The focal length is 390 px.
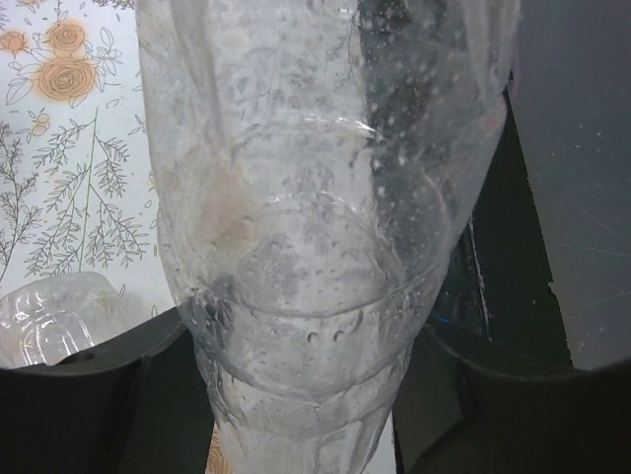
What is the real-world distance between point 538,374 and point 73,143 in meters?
0.311

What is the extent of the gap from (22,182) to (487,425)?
1.020ft

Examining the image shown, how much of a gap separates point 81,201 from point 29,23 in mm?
169

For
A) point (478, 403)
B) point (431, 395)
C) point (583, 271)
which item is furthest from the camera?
point (583, 271)

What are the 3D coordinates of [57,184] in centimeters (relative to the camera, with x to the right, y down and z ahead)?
(-17.3, -3.9, 26.5)

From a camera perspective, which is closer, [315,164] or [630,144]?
[315,164]

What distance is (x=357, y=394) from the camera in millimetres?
93

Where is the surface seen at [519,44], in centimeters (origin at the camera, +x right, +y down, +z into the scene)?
(19.4, -17.9, 35.0)

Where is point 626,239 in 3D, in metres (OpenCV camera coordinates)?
(0.244, -0.001, 0.293)

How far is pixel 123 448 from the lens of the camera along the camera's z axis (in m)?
0.066

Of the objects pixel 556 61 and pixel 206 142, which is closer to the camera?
pixel 206 142

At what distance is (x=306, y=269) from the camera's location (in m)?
0.073

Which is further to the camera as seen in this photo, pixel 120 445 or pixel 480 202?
pixel 480 202

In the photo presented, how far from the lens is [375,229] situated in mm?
75

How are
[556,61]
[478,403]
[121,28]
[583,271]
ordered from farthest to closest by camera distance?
[556,61] > [121,28] > [583,271] > [478,403]

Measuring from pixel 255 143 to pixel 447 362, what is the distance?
0.057 metres

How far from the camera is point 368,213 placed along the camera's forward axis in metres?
0.073

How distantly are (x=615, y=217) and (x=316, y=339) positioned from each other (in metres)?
0.327

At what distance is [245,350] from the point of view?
0.082m

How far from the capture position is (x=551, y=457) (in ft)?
0.158

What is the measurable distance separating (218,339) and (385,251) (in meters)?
0.041

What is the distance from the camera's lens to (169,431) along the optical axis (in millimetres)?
85

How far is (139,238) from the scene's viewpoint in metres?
0.258
